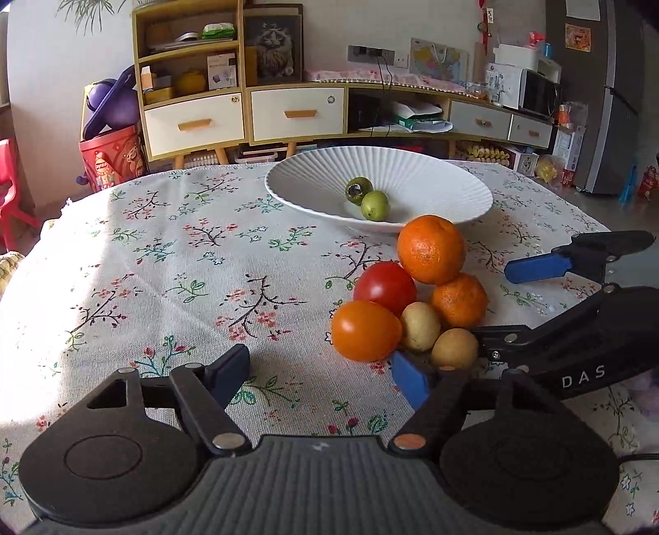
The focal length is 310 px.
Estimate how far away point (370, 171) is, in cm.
33.0
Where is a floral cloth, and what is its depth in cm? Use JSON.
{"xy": [163, 270], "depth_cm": 21.5}
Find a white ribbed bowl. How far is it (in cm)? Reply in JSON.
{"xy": [419, 184], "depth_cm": 30.8}
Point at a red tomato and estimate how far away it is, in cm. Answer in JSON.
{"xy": [385, 284], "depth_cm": 16.8}
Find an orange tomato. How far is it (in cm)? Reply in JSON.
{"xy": [365, 329], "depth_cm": 14.7}
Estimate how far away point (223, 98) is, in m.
0.905
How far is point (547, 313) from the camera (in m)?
0.183
